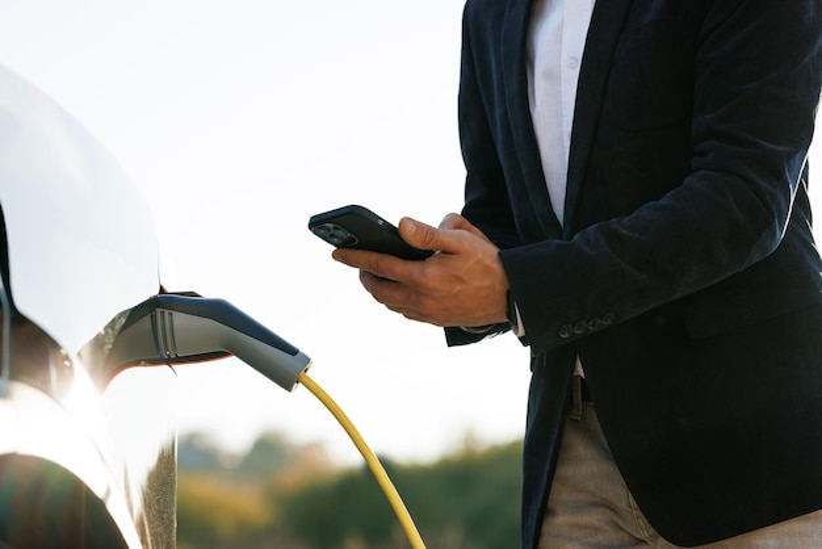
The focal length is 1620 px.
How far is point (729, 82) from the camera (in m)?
1.806
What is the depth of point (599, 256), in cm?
174.6
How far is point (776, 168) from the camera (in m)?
1.784
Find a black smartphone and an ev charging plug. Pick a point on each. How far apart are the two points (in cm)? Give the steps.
Black smartphone: at (363, 233), depth ≈ 172.4 cm
Ev charging plug: at (201, 339), depth ≈ 150.0 cm
Offset across the image ≈ 17.7 cm
Depth offset = 172.4 - 150.0 = 22.4 cm
Distance = sqrt(offset across the image^2 + depth offset^2) = sqrt(17.7^2 + 22.4^2) = 28.5 cm
